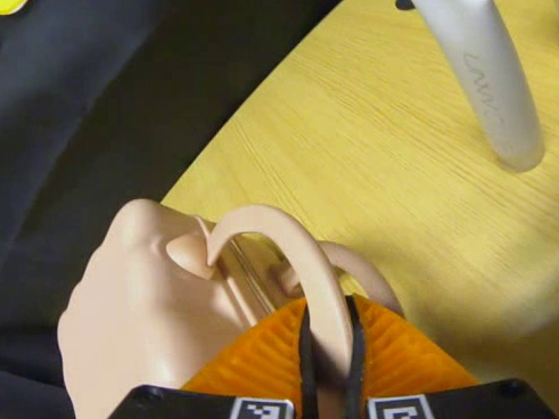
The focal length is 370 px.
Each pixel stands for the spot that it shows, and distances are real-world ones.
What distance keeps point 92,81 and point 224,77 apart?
180 millimetres

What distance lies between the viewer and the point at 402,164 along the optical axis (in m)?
0.274

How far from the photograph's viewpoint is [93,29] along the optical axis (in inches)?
13.52

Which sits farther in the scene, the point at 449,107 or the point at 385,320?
the point at 449,107

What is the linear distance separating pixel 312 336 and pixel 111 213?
0.495 m

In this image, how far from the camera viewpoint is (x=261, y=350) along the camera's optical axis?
10.8 cm

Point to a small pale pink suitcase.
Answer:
[131, 303]

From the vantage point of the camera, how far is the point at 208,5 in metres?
0.376

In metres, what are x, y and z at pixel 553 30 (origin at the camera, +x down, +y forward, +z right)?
(-0.166, 0.205, 0.234)

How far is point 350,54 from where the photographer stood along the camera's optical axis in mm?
375

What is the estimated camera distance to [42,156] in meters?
0.425

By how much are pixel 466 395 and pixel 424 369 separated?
22 mm

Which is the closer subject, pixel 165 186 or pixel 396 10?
pixel 396 10

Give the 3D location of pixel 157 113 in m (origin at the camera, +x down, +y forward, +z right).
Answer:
(-0.139, 0.453, -0.168)

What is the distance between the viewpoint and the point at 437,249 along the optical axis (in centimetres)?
22.8

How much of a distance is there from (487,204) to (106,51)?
44.5cm

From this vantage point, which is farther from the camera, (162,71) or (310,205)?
(162,71)

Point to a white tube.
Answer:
(484, 70)

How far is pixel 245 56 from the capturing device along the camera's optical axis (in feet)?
1.451
